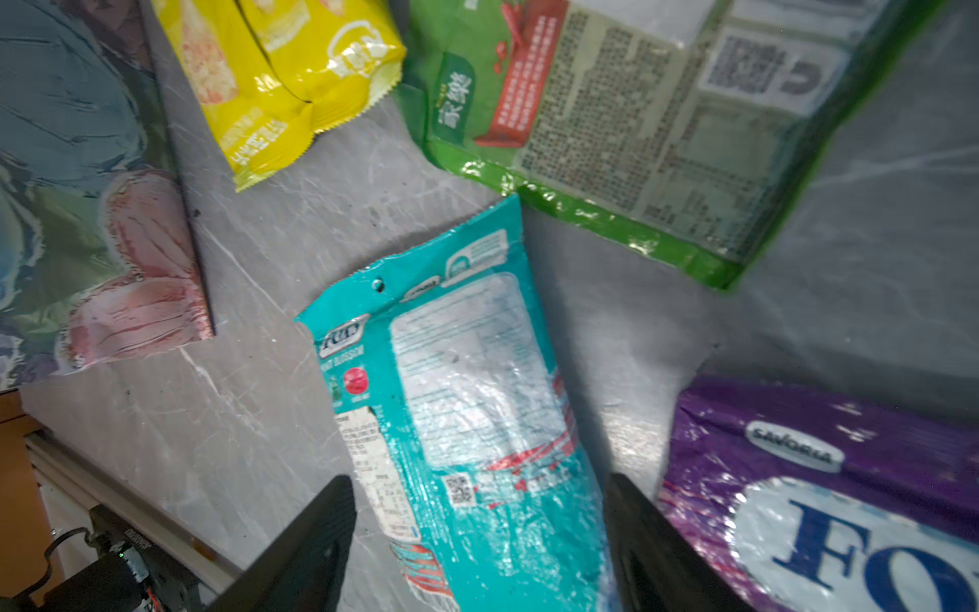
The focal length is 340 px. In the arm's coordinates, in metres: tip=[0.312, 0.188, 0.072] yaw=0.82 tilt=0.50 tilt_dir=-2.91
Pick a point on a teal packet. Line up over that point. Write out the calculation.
Teal packet: at (466, 370)
Going straight down, the gripper lands at: (514, 438)
Gap right in the image ≈ -0.019 m
Gap up in the image ≈ 0.020 m
Image right, in the arm's axes = (cos(yaw), sin(yaw)) = (cos(0.82), sin(0.82)) = (0.682, 0.731)
Image up, in the arm's axes = (-sin(yaw), cos(yaw)) = (-0.731, 0.682)
Move = gap right × image right + gap up × image up = -0.019 × (0.682, 0.731) + 0.020 × (-0.731, 0.682) = (-0.028, 0.000) m
Target = tip + move = (0.312, 0.188) + (-0.028, 0.000) = (0.284, 0.188) m
Distance to move = √((-0.028)² + 0.000²) = 0.028 m
Lined up to begin with (within 0.02 m)? 0.028 ≥ 0.02, so no
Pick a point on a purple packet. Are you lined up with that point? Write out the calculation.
Purple packet: at (795, 476)
Going straight down, the gripper lands at: (514, 438)
Gap right in the image ≈ 0.083 m
Gap up in the image ≈ 0.000 m
Image right, in the arm's axes = (cos(yaw), sin(yaw)) = (cos(0.82), sin(0.82)) = (0.682, 0.731)
Image up, in the arm's axes = (-sin(yaw), cos(yaw)) = (-0.731, 0.682)
Move = gap right × image right + gap up × image up = 0.083 × (0.682, 0.731) + 0.000 × (-0.731, 0.682) = (0.057, 0.061) m
Target = tip + move = (0.312, 0.188) + (0.057, 0.061) = (0.369, 0.249) m
Distance to move = √(0.057² + 0.061²) = 0.083 m
Lined up (within 0.02 m)? 0.083 ≥ 0.02, so no
